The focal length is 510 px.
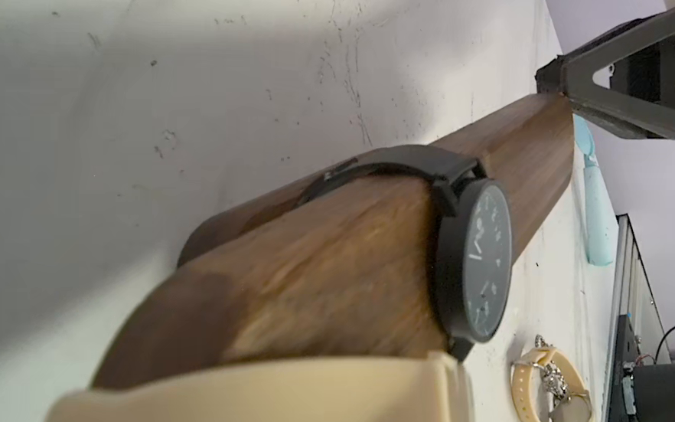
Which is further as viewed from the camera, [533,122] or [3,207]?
[533,122]

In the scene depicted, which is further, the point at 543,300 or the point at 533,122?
the point at 543,300

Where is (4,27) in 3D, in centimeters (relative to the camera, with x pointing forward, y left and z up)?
(14.9, 8.0, 4.4)

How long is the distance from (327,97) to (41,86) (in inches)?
4.41

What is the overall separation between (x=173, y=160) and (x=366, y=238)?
0.09 meters

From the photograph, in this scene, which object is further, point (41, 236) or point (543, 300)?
point (543, 300)

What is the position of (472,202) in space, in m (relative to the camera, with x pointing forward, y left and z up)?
(0.140, -0.038, 0.002)

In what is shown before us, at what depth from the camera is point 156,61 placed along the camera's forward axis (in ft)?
0.59

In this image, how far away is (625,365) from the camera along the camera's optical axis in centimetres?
53.2

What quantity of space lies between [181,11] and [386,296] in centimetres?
12.8

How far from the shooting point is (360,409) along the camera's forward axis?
0.08m

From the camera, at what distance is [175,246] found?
0.17 metres

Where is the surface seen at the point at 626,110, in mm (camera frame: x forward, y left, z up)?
(233, -145, 47)

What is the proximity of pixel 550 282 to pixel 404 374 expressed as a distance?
1.248ft

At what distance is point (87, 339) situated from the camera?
0.498 ft

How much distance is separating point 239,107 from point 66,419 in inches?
5.36

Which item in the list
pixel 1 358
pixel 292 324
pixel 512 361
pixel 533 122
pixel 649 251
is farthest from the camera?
pixel 649 251

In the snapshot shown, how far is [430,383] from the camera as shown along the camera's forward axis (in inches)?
3.27

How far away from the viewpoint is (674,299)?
778 millimetres

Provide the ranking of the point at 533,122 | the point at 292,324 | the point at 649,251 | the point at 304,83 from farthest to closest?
the point at 649,251, the point at 304,83, the point at 533,122, the point at 292,324

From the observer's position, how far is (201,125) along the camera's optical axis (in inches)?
7.38

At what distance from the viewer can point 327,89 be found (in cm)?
24.0

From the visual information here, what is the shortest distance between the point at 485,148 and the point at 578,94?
10.6 centimetres
